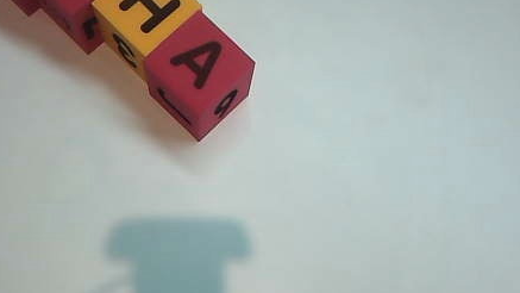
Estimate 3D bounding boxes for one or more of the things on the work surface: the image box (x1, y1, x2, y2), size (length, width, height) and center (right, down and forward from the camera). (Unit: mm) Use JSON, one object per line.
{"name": "red letter cube", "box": [145, 12, 255, 141], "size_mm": [55, 54, 51], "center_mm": [-41, -40, 365]}

